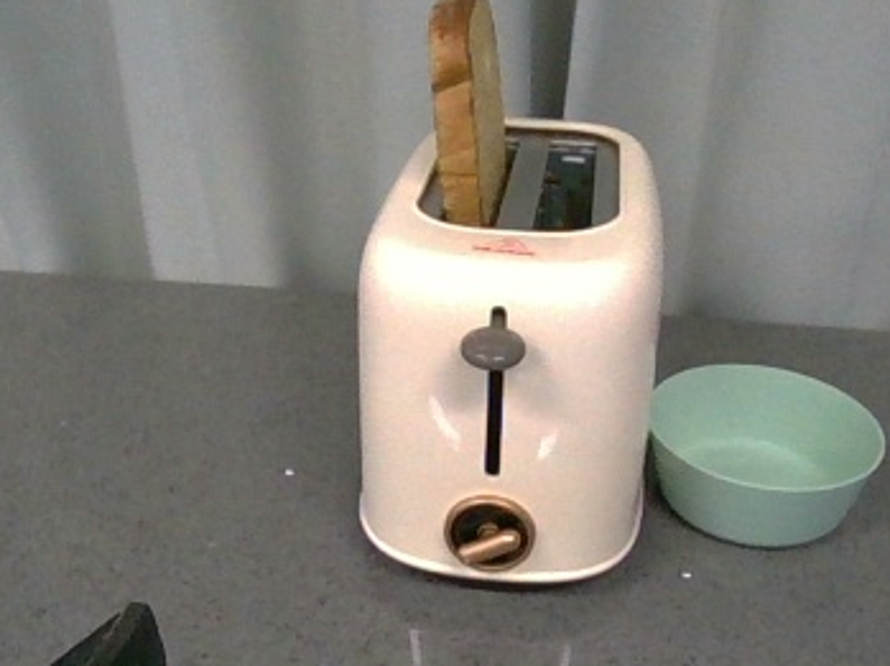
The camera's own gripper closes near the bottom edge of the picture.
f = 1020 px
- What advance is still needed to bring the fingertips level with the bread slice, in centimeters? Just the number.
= 35
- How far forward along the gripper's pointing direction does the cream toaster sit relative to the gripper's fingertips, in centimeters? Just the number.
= 26
